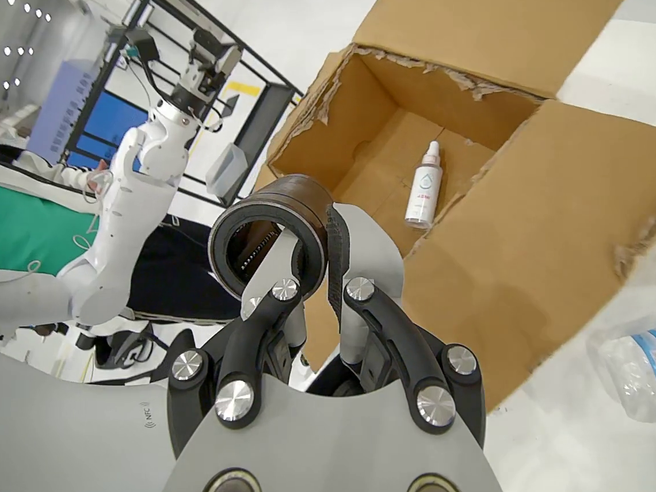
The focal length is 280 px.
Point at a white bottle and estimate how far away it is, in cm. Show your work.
Position in the image: (425, 186)
Edge pixels: (413, 181), (439, 187)
Span in the image = √((439 − 413)² + (187 − 181)²) = 27 px
True span ≈ 4.1 cm
Distance = focal length × true span ÷ span in the image = 280 × 4.1 ÷ 27 = 42.5 cm
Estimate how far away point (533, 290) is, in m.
0.175
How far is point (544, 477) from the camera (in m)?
0.249
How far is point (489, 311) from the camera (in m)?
0.190
